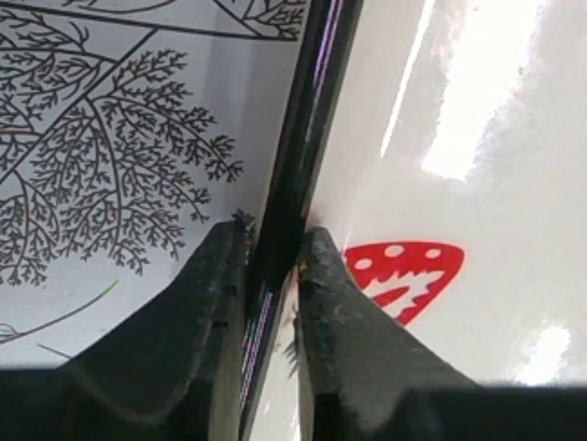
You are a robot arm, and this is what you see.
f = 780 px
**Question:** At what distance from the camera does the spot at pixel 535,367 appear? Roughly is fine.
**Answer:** 199 millimeters

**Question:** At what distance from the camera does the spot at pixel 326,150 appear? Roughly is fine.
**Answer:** 145 millimeters

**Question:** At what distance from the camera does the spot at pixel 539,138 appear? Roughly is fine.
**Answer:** 158 millimeters

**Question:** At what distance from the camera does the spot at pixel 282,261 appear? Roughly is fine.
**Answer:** 150 millimeters

